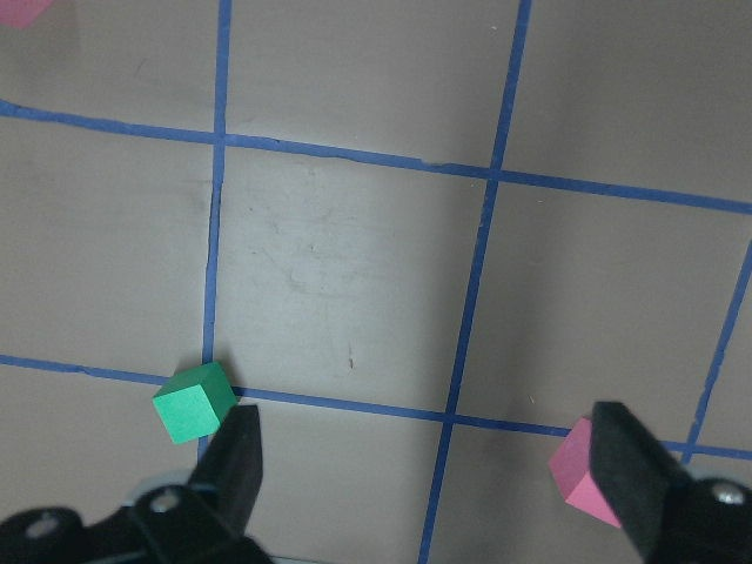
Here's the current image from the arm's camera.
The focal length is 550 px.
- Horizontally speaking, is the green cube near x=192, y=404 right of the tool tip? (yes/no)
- no
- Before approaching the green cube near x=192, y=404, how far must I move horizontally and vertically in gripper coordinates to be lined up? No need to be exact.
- left by 19 cm, then down by 14 cm
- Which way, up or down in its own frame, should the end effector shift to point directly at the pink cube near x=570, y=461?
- down
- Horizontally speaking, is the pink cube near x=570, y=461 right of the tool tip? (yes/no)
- yes
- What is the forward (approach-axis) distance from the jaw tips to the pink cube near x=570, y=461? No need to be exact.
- around 32 cm
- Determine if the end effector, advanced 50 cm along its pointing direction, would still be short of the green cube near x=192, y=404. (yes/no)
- no
